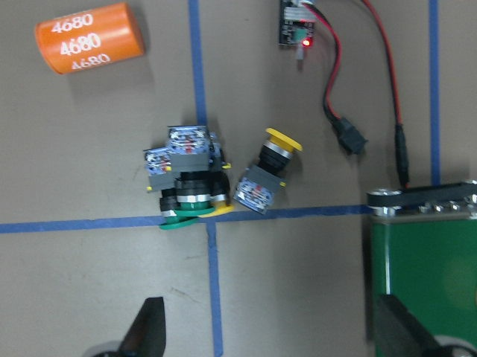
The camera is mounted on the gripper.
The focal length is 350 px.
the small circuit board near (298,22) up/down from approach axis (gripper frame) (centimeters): up: 19.0
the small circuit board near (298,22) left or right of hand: right
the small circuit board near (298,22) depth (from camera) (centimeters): 33.8
